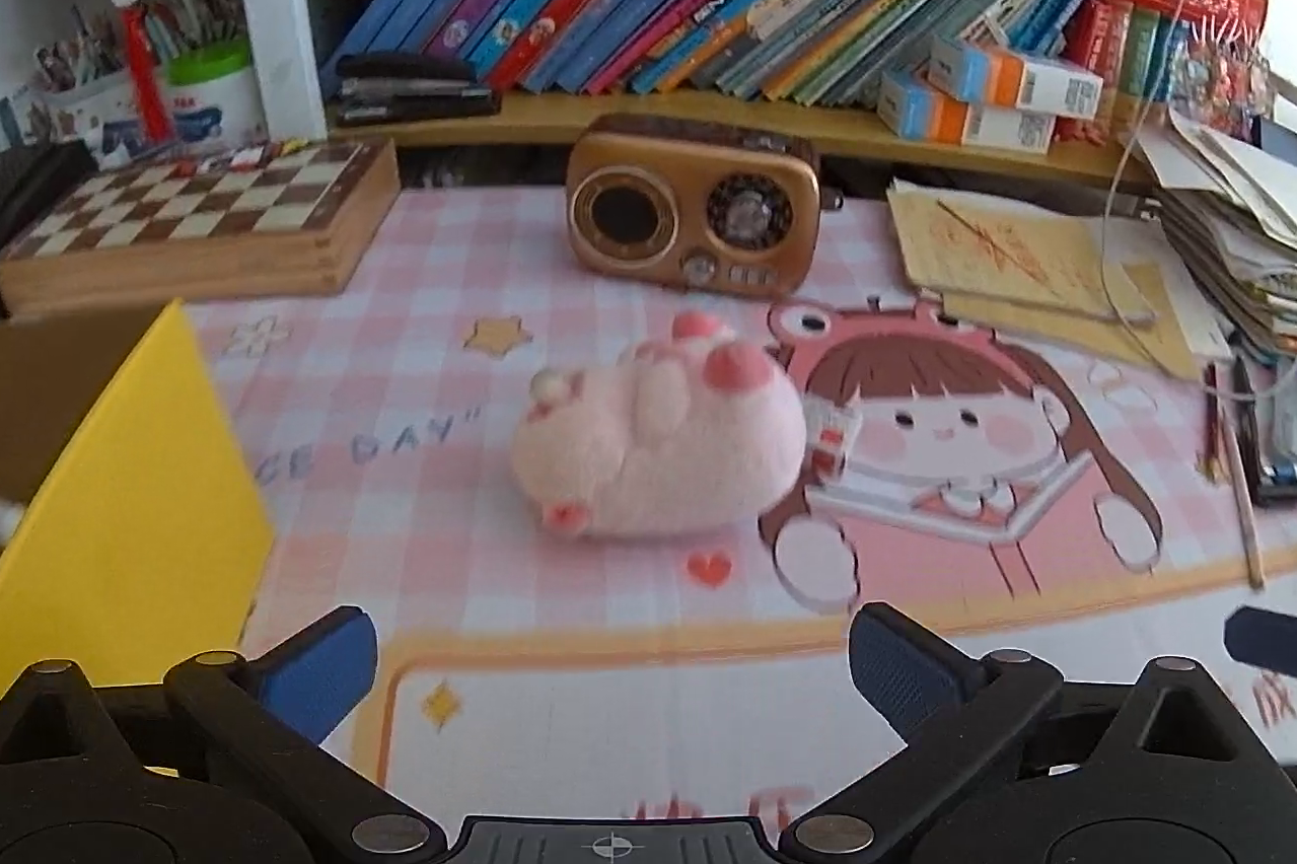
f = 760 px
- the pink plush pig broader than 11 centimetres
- No.
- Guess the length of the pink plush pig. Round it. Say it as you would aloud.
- Ten centimetres.
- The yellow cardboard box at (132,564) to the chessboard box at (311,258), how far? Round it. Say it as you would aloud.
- Twenty-six centimetres.
